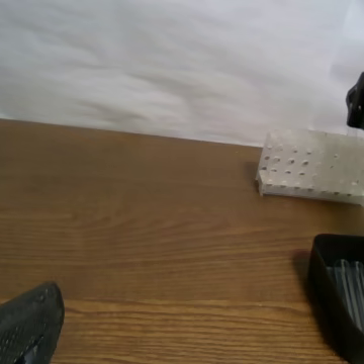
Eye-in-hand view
Operator: What distance is the perforated block near [320, 168] from the robot's fingertips (centimetres)? Leave out the unit.
Robot: 42.7
